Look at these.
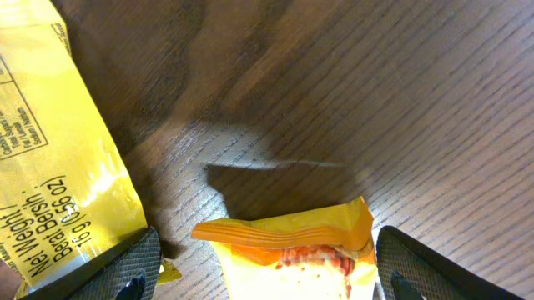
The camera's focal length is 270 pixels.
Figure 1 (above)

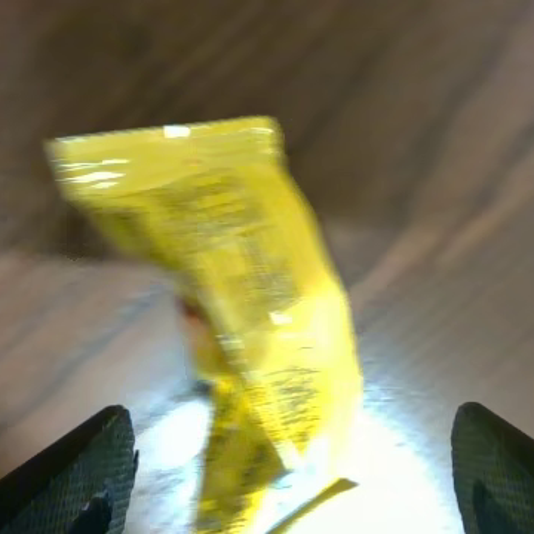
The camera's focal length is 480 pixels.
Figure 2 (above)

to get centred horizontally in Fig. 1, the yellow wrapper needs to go right.
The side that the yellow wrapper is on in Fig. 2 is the left.
